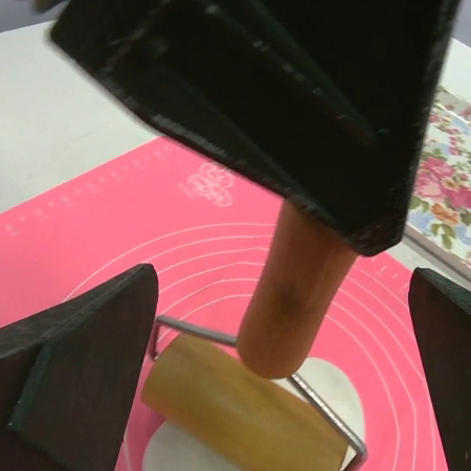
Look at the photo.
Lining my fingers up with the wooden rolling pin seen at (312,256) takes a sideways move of 0.9 cm right.
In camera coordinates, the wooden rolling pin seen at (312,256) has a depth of 12.8 cm.
